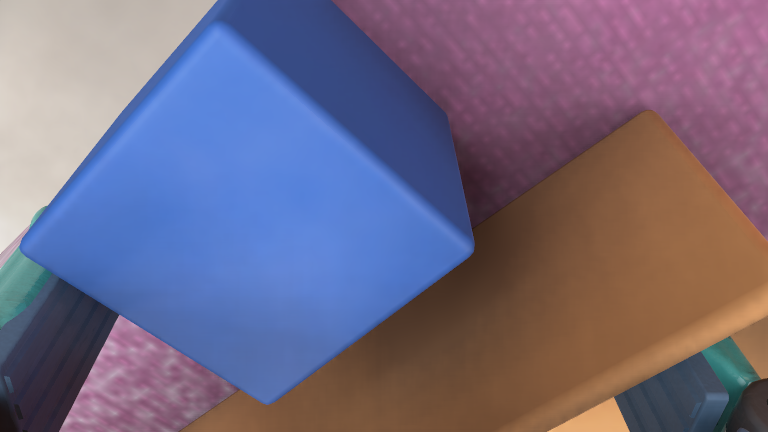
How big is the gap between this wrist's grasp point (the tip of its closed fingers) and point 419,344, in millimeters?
22

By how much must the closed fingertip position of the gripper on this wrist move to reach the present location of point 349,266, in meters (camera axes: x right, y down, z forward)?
(-0.001, -0.002, -0.036)

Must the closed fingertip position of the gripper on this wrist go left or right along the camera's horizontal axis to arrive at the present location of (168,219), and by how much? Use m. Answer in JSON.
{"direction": "left", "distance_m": 0.026}

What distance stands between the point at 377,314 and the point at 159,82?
0.05 metres

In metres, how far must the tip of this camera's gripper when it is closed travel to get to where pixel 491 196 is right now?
0.04

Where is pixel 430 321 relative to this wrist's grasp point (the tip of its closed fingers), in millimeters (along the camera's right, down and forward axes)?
(15, 13, 6)

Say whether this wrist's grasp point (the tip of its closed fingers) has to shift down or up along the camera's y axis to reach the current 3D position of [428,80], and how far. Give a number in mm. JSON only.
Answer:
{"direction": "up", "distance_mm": 38}

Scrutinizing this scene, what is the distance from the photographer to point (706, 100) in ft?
0.46

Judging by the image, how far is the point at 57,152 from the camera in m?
1.06

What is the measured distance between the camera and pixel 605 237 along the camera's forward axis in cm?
12.1

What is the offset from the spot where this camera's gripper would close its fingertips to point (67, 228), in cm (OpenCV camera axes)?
(-4.1, -0.8, -4.0)

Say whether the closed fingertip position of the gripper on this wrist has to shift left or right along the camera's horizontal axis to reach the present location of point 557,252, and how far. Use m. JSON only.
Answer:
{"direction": "right", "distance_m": 0.038}

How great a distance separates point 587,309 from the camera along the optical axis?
4.43 inches

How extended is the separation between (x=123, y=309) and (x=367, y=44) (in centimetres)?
6.4

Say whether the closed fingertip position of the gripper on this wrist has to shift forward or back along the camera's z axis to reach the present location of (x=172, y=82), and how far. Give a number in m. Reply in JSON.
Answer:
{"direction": "back", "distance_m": 0.052}

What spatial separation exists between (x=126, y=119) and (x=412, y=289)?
0.05 metres

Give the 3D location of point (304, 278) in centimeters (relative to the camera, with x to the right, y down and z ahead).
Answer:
(-1.2, 1.0, 10.1)

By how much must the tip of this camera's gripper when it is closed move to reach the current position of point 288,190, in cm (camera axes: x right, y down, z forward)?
(-0.9, -1.3, -4.3)

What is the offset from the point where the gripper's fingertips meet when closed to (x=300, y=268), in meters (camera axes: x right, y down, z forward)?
(-0.008, -0.001, -0.036)

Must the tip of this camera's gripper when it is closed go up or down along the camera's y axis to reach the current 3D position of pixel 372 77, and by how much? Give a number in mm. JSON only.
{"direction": "up", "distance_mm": 33}
